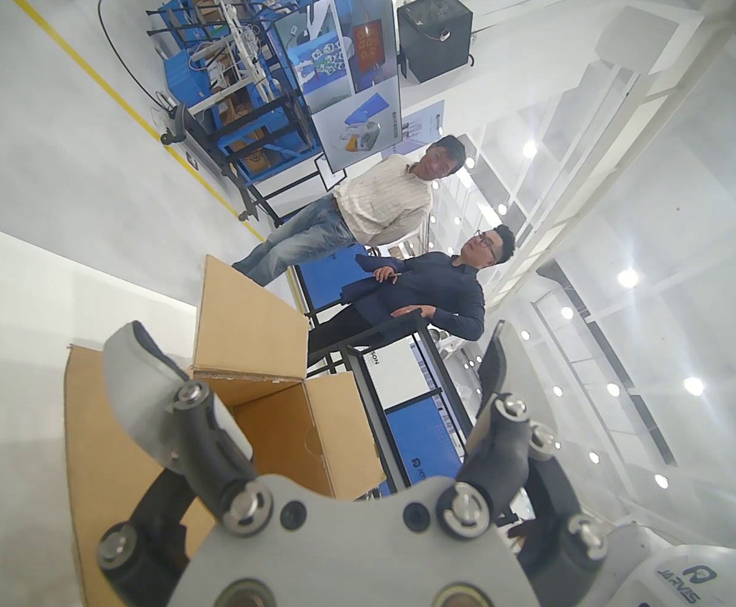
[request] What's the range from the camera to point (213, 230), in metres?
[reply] 2.083
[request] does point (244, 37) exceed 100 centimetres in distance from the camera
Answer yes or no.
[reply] Yes
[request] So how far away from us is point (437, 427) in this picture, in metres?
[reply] 2.921
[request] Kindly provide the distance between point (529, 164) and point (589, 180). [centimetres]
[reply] 92.5
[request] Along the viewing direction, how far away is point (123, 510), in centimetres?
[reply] 27.3
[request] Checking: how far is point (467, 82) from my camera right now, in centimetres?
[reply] 320.0
